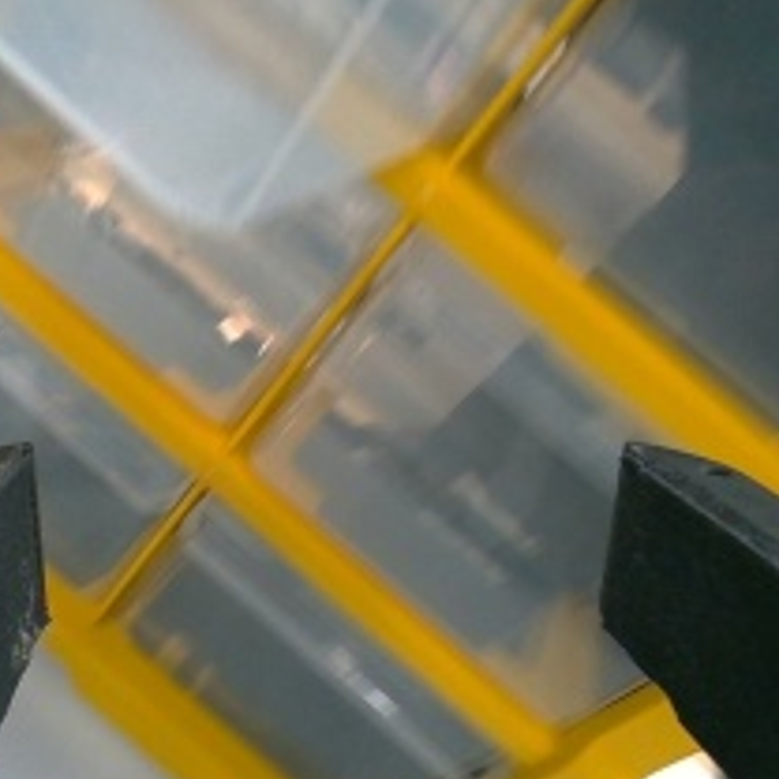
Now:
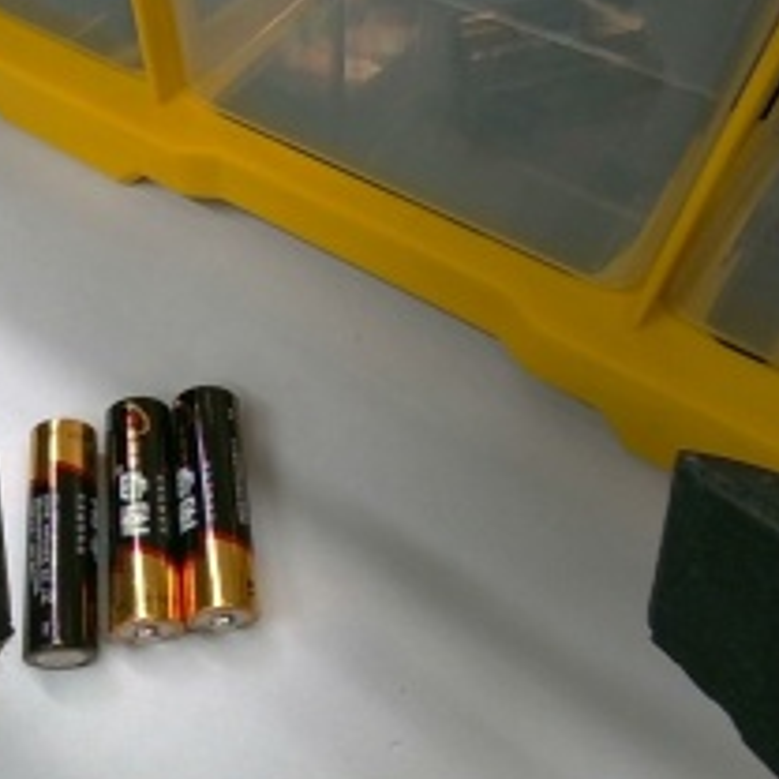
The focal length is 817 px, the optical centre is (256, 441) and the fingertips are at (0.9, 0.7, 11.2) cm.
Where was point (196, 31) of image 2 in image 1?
out of view
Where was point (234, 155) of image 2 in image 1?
out of view
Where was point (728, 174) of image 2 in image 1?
[154, 557]
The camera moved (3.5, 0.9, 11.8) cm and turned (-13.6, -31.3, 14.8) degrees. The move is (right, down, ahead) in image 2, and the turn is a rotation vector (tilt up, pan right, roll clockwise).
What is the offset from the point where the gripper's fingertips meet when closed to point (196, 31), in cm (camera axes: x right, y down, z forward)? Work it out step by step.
Same point in image 1: out of view, so can't triangulate
Estimated depth ≈ 17.9 cm
Right of the camera = (x − centre x) × depth / focal length = (196 − 256) × 17.9 / 817 = -1.3 cm
Down from the camera = (y − centre y) × depth / focal length = (31 − 441) × 17.9 / 817 = -9.0 cm
Offset = (right, down, depth) − fingertips = (-1.3, -9.0, 17.9) − (0.9, 0.7, 11.2) = (-2.2, -9.7, 6.7) cm
Between the fingers? no
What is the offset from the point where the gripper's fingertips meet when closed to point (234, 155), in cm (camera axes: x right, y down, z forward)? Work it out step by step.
Same point in image 1: out of view, so can't triangulate
Estimated depth ≈ 18.8 cm
Right of the camera = (x − centre x) × depth / focal length = (234 − 256) × 18.8 / 817 = -0.5 cm
Down from the camera = (y − centre y) × depth / focal length = (155 − 441) × 18.8 / 817 = -6.6 cm
Offset = (right, down, depth) − fingertips = (-0.5, -6.6, 18.8) − (0.9, 0.7, 11.2) = (-1.4, -7.3, 7.6) cm
Between the fingers? no
